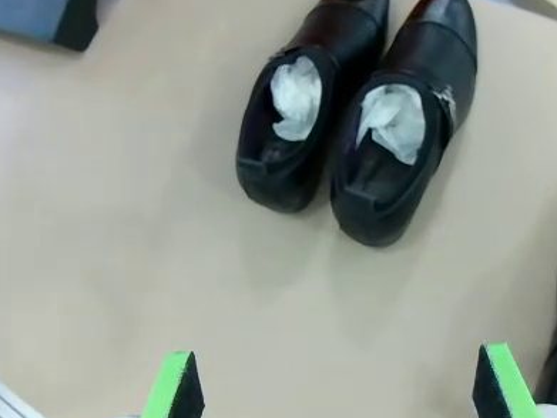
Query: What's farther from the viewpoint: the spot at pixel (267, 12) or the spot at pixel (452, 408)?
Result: The spot at pixel (267, 12), it's more distant.
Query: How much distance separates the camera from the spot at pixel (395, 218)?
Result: Roughly 39.2 centimetres from the viewpoint.
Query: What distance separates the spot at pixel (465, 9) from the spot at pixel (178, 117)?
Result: The distance is about 31.7 centimetres.
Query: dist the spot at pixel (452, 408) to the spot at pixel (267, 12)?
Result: It's about 44.9 centimetres.
